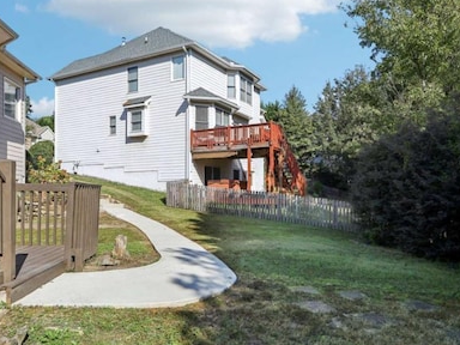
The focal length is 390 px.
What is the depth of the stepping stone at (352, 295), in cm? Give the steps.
Edges: (339, 295), (366, 295)
Actual size ~ 31.7 cm
Size in pixels = 366 - 339 = 27 px
Depth = focal length * actual size / size in pixels = 390 * 31.7 / 27 = 457.9 cm
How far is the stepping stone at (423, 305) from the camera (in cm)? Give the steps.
Edges: (405, 304), (437, 308)
Actual size ~ 36.5 cm
Size in pixels = sqrt((437 - 405)**2 + (308 - 304)**2) = 32 px
Depth = focal length * actual size / size in pixels = 390 * 36.5 / 32 = 444.8 cm
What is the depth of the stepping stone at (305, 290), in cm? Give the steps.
Edges: (289, 288), (320, 292)
Actual size ~ 38.6 cm
Size in pixels = sqrt((320 - 289)**2 + (292 - 288)**2) = 31 px
Depth = focal length * actual size / size in pixels = 390 * 38.6 / 31 = 485.6 cm
